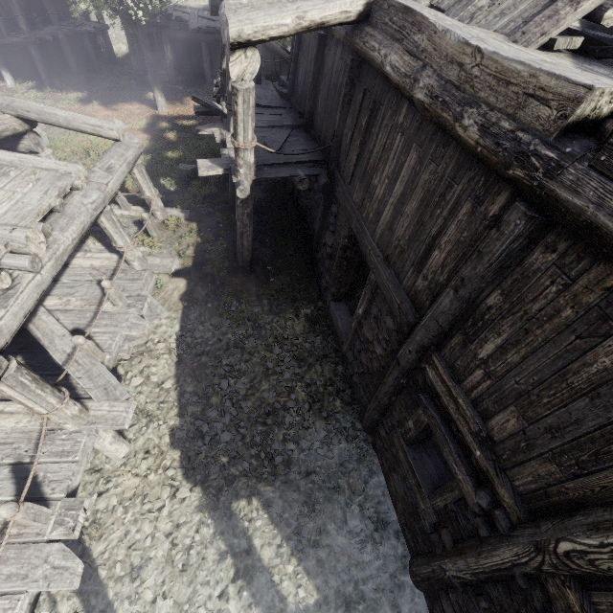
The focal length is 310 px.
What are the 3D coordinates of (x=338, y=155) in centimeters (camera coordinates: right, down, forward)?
(72, -337, 685)

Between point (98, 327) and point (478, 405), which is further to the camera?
point (98, 327)

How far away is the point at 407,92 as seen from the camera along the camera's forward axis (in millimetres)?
4270

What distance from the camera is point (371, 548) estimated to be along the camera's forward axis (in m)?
6.00

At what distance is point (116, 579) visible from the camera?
5520 millimetres

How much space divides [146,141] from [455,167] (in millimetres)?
15138

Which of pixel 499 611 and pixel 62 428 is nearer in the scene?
pixel 499 611

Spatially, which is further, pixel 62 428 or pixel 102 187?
pixel 102 187

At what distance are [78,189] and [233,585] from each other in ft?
26.8

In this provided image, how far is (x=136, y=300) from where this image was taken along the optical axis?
7.41 metres

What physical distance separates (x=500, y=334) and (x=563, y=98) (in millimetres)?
2102

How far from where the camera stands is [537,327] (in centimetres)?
281

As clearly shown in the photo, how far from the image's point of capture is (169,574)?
561cm

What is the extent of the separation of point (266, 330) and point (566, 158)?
713cm

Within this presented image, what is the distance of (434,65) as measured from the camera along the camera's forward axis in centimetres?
384

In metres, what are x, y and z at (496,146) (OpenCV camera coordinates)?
(1.86, -1.57, 2.99)

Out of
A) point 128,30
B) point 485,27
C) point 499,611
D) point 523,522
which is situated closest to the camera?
point 523,522

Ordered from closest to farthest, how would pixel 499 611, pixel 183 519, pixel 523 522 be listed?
pixel 523 522 → pixel 499 611 → pixel 183 519

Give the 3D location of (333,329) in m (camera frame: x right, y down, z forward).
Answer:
(0.72, 0.59, 8.06)

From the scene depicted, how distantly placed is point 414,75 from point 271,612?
8.84 m

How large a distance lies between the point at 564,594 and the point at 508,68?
4.87m

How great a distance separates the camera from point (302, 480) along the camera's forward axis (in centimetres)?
664

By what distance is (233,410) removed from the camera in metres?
7.23
